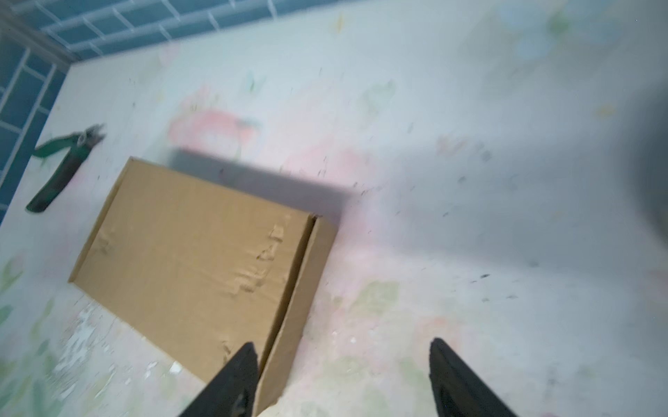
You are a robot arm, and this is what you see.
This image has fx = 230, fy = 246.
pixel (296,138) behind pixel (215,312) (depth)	0.097 m
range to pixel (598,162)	0.210 m
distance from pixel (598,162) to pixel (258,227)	0.315 m
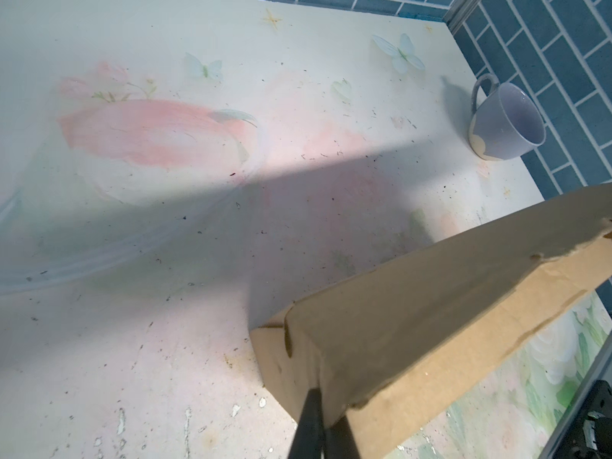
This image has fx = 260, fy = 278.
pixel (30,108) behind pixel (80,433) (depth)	0.069 m
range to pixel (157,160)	0.275 m
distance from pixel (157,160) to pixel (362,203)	0.239 m
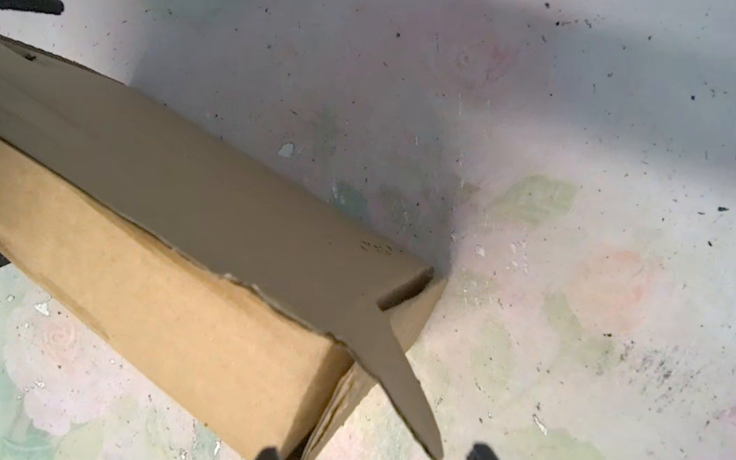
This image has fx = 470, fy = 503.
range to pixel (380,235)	0.304 m
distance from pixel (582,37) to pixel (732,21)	0.079 m
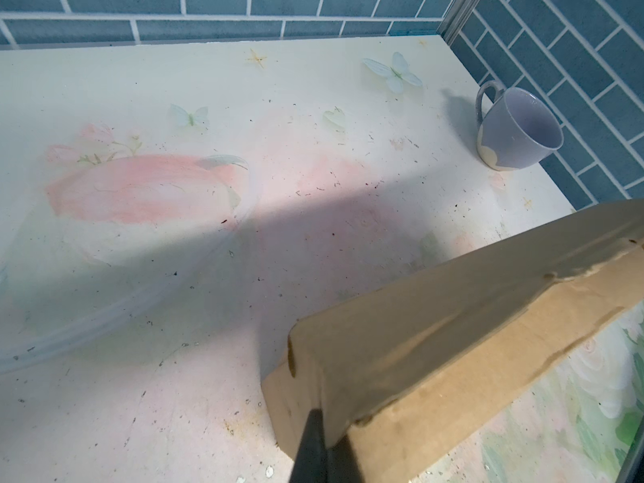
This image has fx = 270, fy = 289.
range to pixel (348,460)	0.065 m
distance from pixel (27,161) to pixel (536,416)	0.594 m
